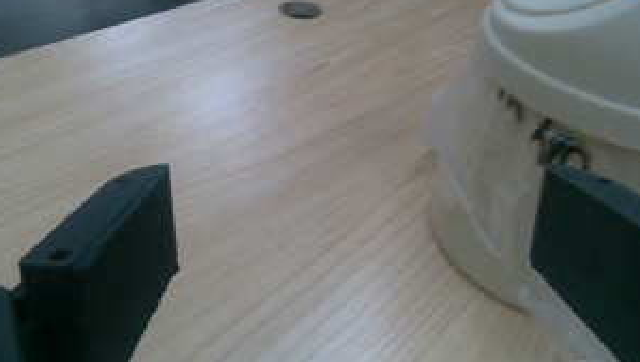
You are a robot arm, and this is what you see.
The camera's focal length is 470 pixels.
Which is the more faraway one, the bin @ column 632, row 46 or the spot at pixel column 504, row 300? Looks like the spot at pixel column 504, row 300.
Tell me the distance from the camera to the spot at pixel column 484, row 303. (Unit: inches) Its depth is about 10.3 in.
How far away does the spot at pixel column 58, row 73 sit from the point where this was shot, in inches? Depth: 15.2 in.
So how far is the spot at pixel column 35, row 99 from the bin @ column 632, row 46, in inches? Somewhere around 15.3 in.
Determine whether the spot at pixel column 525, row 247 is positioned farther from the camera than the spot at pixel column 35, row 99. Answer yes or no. no
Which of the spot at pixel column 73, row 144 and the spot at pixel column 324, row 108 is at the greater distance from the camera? The spot at pixel column 324, row 108 is the farther one.
